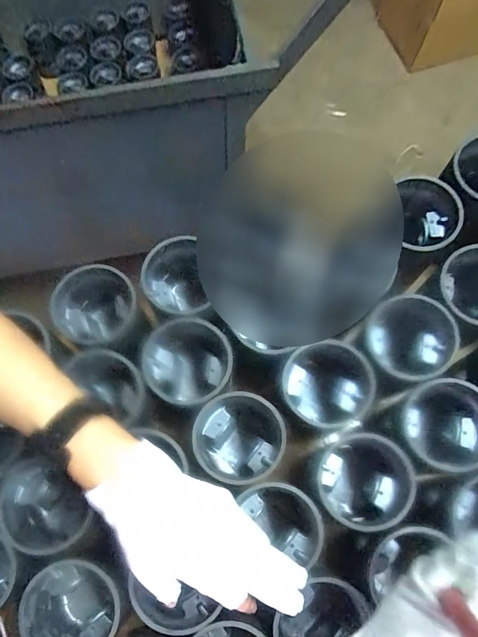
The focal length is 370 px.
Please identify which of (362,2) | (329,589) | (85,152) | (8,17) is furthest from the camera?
(362,2)

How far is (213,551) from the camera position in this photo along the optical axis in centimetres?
27.0

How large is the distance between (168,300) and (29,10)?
1.487m

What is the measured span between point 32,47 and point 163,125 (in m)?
0.716

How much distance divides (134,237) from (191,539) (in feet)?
3.393

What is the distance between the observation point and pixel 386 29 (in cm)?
194.2

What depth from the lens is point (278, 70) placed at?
992 mm

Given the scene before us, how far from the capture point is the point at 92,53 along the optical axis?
142.5cm

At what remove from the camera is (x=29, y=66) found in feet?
4.654

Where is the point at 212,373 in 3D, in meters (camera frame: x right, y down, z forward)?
(-0.030, 0.070, 0.400)

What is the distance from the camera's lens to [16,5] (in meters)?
1.480

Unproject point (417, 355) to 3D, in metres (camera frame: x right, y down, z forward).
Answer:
(0.196, 0.053, 0.425)

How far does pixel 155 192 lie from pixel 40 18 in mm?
801

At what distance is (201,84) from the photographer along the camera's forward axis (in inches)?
38.84

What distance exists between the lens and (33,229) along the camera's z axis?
116.2cm

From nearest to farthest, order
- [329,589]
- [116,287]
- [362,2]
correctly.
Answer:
[329,589]
[116,287]
[362,2]

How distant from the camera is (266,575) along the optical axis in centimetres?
27.3

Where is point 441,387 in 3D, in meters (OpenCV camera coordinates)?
(0.207, 0.081, 0.386)

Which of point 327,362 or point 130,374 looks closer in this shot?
point 130,374

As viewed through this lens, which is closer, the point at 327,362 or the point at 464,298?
the point at 327,362

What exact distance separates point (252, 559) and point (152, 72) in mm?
1470

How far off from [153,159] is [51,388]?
0.898m

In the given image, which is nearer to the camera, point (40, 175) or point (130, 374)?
point (130, 374)
